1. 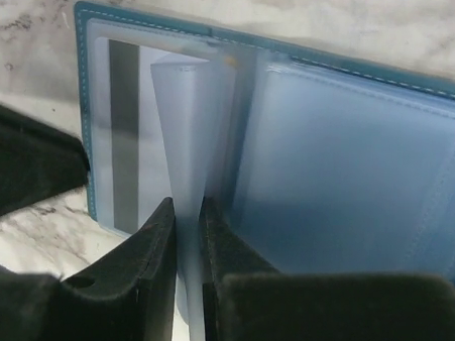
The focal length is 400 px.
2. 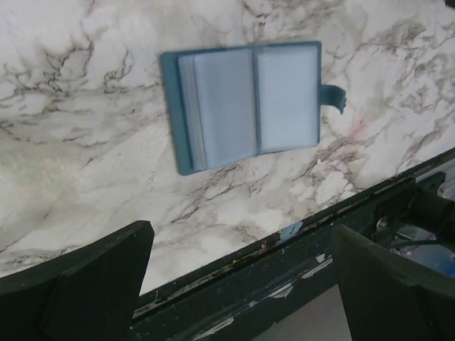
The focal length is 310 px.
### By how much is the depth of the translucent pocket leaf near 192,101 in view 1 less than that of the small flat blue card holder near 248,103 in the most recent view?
14.6 centimeters.

